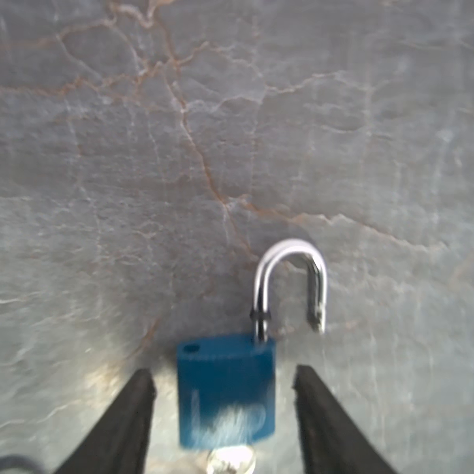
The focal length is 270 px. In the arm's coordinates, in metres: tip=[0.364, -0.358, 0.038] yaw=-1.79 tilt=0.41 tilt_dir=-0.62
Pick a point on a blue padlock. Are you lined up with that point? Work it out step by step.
Blue padlock: at (226, 390)
Spot straight below the gripper: (215, 385)
Gap right in the image: about 0.004 m
Gap up in the image: about -0.002 m
Image right, in the arm's axes = (cos(yaw), sin(yaw)) = (cos(-1.79), sin(-1.79)) = (-0.217, -0.976)
Image up, in the arm's axes = (-sin(yaw), cos(yaw)) = (0.976, -0.217)
Move = gap right * image right + gap up * image up = 0.004 * (-0.217, -0.976) + (-0.002) * (0.976, -0.217) = (-0.003, -0.003) m
Target = tip + move = (0.364, -0.358) + (-0.003, -0.003) = (0.361, -0.361) m
Distance to move = sqrt((-0.003)^2 + (-0.003)^2) = 0.004 m
Lined up (within 0.02 m)? 0.004 < 0.02, so yes
